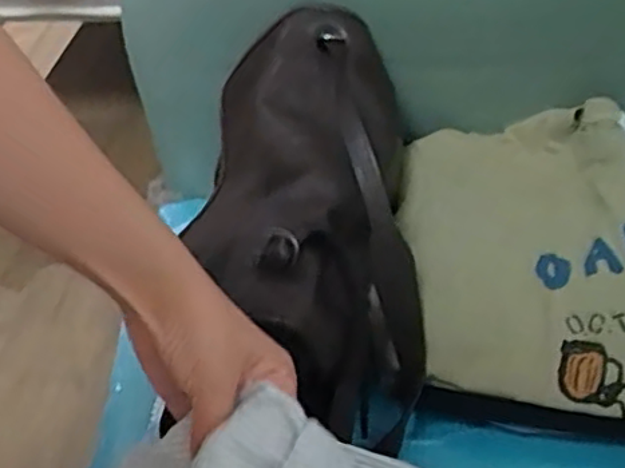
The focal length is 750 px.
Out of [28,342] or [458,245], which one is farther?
[28,342]

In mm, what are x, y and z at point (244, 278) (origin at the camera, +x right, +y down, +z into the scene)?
(-45, 30, 494)

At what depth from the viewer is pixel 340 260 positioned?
1.677 feet

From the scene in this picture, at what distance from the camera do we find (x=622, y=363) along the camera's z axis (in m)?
0.578

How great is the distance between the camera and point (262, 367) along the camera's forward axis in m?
0.399

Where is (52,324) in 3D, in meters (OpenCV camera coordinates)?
(-0.435, 0.151, 1.255)

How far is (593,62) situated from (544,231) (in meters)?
0.155

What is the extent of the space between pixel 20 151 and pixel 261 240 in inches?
7.25

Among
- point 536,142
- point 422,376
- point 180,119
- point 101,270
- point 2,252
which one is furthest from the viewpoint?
point 2,252

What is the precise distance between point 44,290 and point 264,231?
0.950m

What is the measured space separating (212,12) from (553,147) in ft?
1.200

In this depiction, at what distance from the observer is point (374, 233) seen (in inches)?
22.65

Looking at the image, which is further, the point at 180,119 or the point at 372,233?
the point at 180,119

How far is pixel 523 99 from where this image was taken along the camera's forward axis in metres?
0.709

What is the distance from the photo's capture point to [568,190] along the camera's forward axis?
67.6 centimetres

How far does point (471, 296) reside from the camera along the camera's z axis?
0.600 meters

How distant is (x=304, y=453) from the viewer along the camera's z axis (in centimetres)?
36.1

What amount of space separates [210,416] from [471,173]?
0.430 m

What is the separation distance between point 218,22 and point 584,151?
15.02 inches

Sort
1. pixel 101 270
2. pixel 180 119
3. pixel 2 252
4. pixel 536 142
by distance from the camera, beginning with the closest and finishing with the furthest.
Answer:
pixel 101 270 → pixel 536 142 → pixel 180 119 → pixel 2 252

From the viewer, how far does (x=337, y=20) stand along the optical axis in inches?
25.24

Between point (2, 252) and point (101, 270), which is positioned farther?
point (2, 252)

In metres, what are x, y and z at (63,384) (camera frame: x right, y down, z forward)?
(-0.390, 0.236, 1.173)
